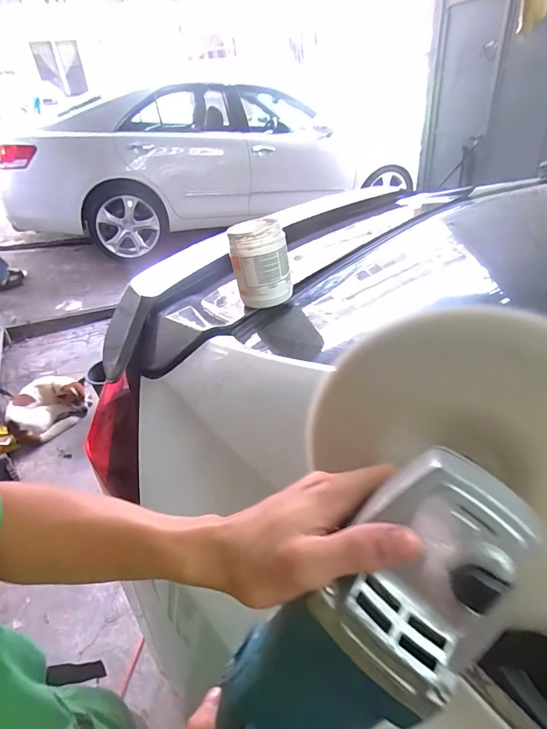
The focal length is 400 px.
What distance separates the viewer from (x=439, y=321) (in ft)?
0.88

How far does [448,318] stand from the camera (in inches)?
10.53

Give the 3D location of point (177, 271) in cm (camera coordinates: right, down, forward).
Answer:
(-24.0, -23.4, 100.6)

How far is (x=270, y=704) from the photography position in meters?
0.25

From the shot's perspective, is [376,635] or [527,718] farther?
[527,718]

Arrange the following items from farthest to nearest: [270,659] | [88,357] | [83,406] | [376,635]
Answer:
[88,357], [83,406], [270,659], [376,635]

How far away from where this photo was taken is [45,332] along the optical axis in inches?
98.39

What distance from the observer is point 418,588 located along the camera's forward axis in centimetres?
20.6

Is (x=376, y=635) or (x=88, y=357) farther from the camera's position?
(x=88, y=357)

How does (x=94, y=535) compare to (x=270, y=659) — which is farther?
(x=94, y=535)

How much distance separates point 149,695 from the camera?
3.684ft

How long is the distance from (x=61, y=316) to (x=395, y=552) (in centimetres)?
278.9

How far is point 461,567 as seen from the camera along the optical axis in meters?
0.20

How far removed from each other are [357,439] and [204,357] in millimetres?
344

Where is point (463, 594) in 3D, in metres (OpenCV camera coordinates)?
(0.092, 0.111, 0.195)

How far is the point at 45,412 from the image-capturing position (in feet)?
6.23

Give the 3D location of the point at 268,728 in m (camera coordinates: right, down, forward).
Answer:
(-0.003, 0.223, 0.247)

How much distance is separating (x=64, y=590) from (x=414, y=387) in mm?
1474

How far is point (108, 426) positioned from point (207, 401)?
197 mm

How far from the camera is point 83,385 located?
201.7 cm

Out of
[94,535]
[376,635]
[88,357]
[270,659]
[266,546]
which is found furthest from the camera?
[88,357]

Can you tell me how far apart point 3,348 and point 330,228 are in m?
2.14

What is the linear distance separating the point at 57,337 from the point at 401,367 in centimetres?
264.6
